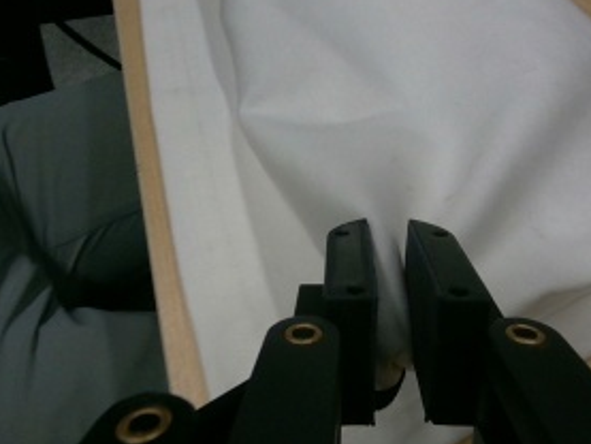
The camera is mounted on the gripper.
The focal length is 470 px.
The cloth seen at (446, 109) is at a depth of 16cm.
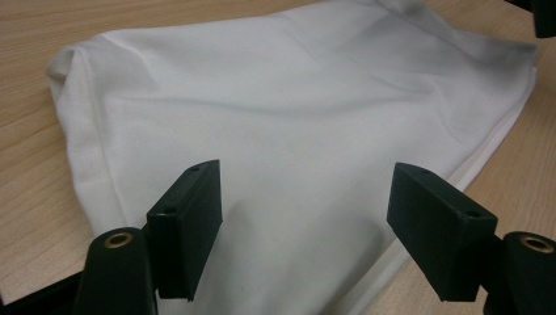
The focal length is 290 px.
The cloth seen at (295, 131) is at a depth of 16cm.
